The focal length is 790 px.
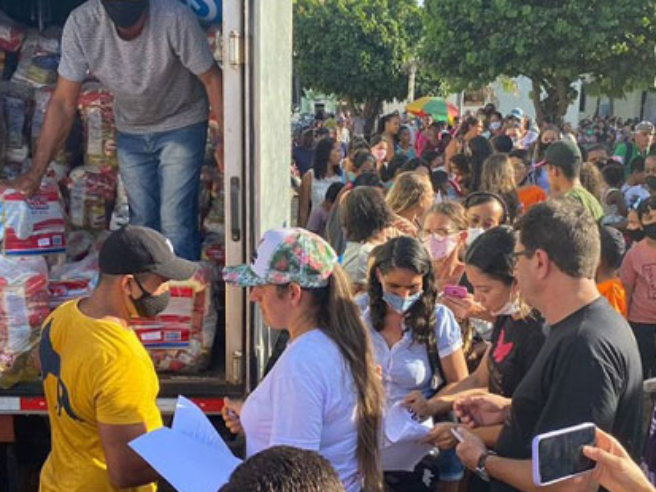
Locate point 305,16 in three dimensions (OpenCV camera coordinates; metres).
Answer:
(-0.95, -9.94, 34.55)

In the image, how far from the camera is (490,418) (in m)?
2.59

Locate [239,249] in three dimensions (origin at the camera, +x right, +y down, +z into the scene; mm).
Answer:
(-375, 17, 3360)

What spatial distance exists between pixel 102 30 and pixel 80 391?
2.05 metres

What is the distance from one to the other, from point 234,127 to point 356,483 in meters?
1.58

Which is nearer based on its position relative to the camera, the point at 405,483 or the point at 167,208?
the point at 405,483

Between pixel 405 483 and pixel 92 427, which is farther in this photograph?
pixel 405 483

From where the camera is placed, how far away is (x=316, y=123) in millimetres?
23205

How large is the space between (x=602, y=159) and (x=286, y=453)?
24.3ft

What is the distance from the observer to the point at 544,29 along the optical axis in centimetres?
1672

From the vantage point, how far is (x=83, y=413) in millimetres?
2537

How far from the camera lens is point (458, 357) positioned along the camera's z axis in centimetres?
329

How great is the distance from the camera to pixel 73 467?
2.62 meters

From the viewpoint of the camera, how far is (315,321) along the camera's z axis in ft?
7.84

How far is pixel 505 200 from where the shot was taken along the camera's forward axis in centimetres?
581

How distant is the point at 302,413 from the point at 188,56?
7.29 ft

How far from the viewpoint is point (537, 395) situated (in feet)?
7.31

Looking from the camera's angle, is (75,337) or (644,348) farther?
(644,348)

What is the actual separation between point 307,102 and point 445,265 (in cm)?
4850

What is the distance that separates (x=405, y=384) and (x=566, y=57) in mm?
15172

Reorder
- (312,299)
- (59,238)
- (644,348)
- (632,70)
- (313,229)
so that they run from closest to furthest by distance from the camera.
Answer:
(312,299) → (59,238) → (644,348) → (313,229) → (632,70)

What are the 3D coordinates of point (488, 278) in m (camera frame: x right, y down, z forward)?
(0.60, 0.12, 2.96)

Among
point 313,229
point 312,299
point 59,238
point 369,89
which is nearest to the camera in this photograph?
point 312,299
